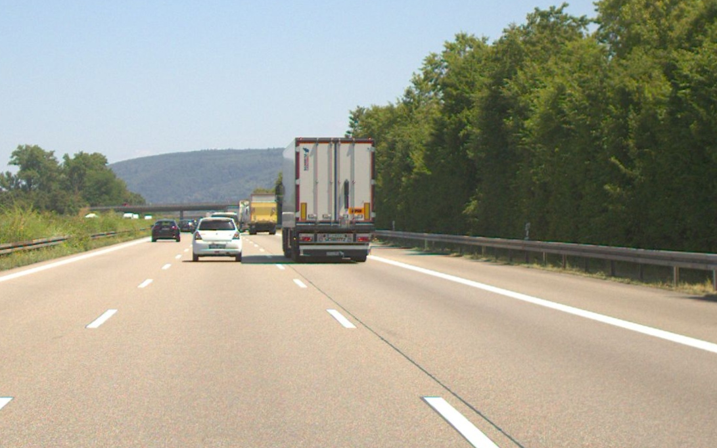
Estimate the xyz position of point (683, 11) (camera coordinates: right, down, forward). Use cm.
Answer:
(994, -646, 6954)

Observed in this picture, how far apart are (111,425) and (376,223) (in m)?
56.0

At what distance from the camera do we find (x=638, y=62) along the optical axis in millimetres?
68992

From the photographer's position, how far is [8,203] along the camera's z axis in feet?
235

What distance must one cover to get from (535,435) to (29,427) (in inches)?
141

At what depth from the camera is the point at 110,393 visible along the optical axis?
1911 cm

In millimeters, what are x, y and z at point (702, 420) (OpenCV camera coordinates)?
(2574, 1462, 17038)

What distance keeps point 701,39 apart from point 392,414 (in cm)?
4534

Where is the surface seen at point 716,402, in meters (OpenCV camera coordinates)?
(2.93, 1.45, 18.57)

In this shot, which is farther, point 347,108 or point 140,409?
point 347,108

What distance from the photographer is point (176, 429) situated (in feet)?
52.4

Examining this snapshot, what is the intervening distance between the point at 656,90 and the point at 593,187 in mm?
14766

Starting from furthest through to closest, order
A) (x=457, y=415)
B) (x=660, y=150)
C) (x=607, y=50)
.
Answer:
1. (x=607, y=50)
2. (x=660, y=150)
3. (x=457, y=415)

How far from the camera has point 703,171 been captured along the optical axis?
190ft

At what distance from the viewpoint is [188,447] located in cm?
1474

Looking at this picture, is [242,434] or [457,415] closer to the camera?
[242,434]

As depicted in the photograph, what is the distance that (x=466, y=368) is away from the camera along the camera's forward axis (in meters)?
22.5

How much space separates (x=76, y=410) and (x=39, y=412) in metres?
0.30

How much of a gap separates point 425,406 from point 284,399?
4.02 feet

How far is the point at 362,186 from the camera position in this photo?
72.0m

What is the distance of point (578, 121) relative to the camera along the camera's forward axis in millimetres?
76623

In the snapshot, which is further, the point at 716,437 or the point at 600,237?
the point at 600,237

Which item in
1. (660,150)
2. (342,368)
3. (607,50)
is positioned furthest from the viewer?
(607,50)
